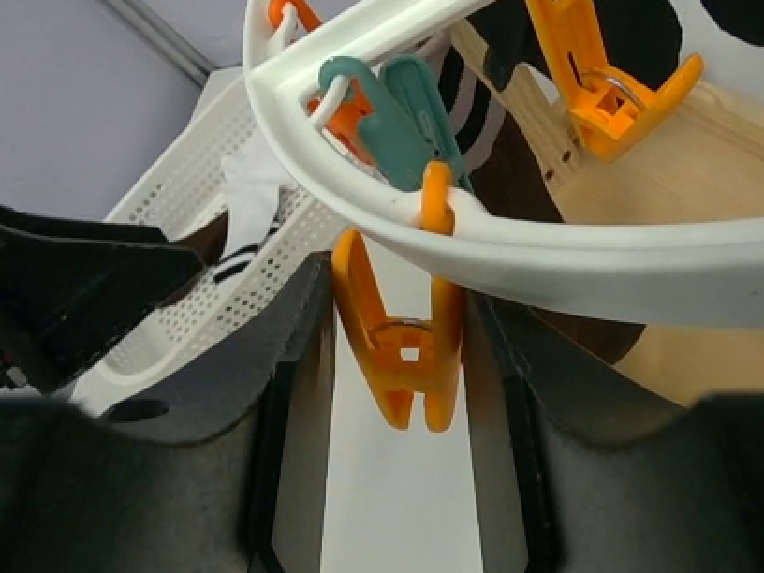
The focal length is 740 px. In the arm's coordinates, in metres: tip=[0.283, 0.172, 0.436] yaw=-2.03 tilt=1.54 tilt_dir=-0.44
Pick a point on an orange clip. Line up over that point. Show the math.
Orange clip: pixel (397, 367)
Where the gripper would land: (399, 273)
Gap right in the picture: about -0.007 m
Gap up in the picture: about -0.016 m
Picture right, in the arm's axes = (cos(yaw), sin(yaw)) = (cos(-2.03), sin(-2.03)) = (-0.443, -0.896)
Picture up, in the arm's axes = (-sin(yaw), cos(yaw)) = (0.896, -0.443)
Move = gap right * picture right + gap up * picture up = -0.007 * (-0.443, -0.896) + (-0.016) * (0.896, -0.443) = (-0.011, 0.013) m
Target = tip + move = (0.283, 0.172) + (-0.011, 0.013) = (0.272, 0.185) m
Distance to move = sqrt((-0.011)^2 + 0.013^2) = 0.017 m
Lined up before moving (within 0.02 m)? 0.017 < 0.02, so yes
